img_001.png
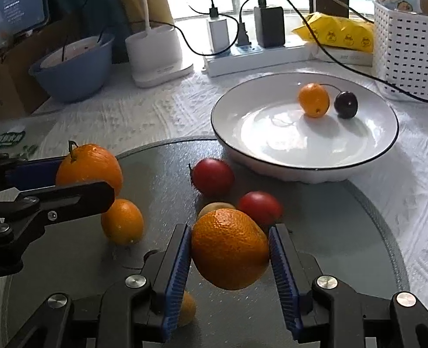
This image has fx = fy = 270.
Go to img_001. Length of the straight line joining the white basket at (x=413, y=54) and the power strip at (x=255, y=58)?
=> 23.5 centimeters
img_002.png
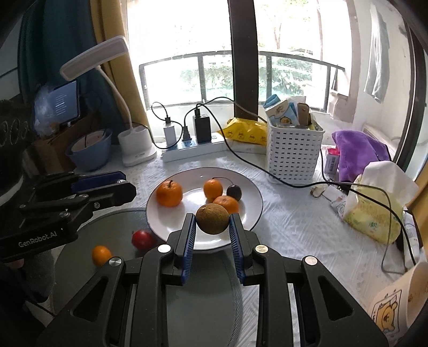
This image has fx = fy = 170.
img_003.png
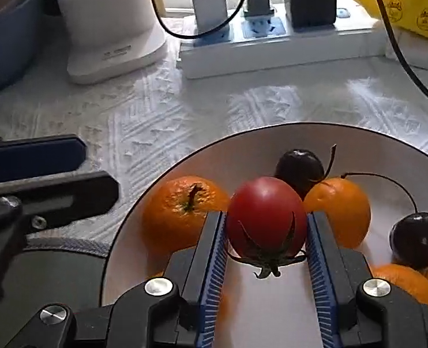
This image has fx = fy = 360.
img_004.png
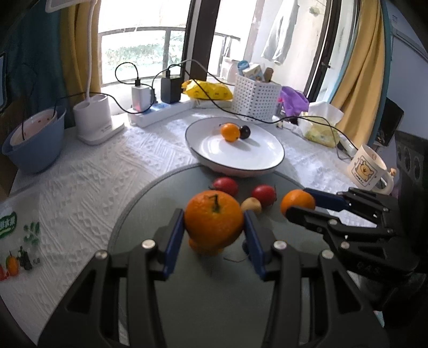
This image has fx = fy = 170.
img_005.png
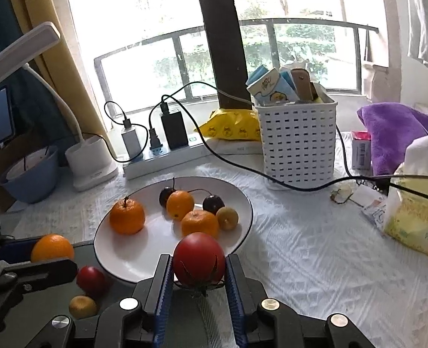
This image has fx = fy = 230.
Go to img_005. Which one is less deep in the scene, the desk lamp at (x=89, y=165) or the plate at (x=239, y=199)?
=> the plate
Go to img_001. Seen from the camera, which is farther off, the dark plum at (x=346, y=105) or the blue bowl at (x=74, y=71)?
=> the blue bowl
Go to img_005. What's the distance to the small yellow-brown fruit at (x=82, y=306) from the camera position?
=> 15.9 centimeters
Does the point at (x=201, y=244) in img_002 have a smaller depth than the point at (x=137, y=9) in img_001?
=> yes
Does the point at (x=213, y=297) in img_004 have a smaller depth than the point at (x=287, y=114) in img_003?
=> yes
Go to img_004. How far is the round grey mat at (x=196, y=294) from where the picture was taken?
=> 12.5 centimeters
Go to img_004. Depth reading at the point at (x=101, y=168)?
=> 22.3 centimeters
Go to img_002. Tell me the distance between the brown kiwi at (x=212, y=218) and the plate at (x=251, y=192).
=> 16.3 centimeters
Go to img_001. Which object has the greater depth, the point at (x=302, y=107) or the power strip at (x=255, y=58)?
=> the power strip at (x=255, y=58)
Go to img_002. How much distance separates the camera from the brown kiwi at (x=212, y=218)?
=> 11.1 centimeters
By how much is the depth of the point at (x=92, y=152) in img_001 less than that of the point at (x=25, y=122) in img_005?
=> 34.1 centimeters
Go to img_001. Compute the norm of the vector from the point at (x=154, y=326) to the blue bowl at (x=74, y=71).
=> 40.5 centimeters
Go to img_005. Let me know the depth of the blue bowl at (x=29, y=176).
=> 34.8 centimeters
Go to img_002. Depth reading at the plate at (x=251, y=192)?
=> 26.1 centimeters
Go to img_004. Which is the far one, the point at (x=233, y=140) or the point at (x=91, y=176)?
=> the point at (x=233, y=140)
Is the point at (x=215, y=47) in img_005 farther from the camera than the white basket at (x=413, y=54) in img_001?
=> yes
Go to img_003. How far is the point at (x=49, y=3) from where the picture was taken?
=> 39.8 centimeters
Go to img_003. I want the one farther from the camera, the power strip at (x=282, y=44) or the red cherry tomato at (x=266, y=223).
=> the power strip
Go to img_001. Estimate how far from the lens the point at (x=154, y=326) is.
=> 6.8 centimeters
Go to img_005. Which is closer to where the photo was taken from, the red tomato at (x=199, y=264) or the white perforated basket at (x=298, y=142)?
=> the red tomato
